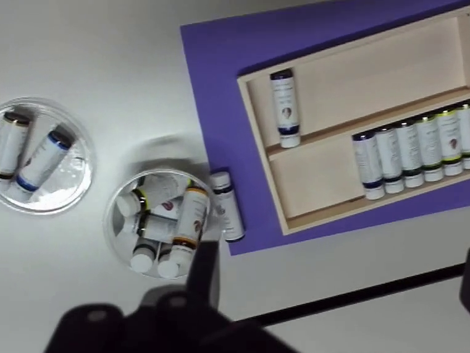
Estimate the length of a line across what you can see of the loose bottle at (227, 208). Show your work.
Real span ~ 8.2 cm
Opposite edges: (219, 171), (235, 241)
Span in the image = sqrt((235 - 219)**2 + (241 - 171)**2) = 72 px
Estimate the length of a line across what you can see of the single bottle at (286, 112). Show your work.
Real span ~ 8.0 cm
Opposite edges: (281, 70), (292, 148)
Span in the image = sqrt((292 - 281)**2 + (148 - 70)**2) = 79 px
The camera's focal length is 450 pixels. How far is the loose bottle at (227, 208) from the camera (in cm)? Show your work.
Distance = focal length * real span / span in the image = 450 * 8.2 / 72 = 51.2 cm
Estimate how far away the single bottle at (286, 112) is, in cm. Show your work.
Distance = focal length * real span / span in the image = 450 * 8.0 / 79 = 45.6 cm
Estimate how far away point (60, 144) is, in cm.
45.0
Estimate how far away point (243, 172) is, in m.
0.511
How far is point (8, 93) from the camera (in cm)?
45.2
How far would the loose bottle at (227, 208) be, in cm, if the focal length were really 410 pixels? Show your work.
Distance = focal length * real span / span in the image = 410 * 8.2 / 72 = 46.7 cm
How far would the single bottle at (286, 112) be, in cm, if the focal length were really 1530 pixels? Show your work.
Distance = focal length * real span / span in the image = 1530 * 8.0 / 79 = 154.9 cm
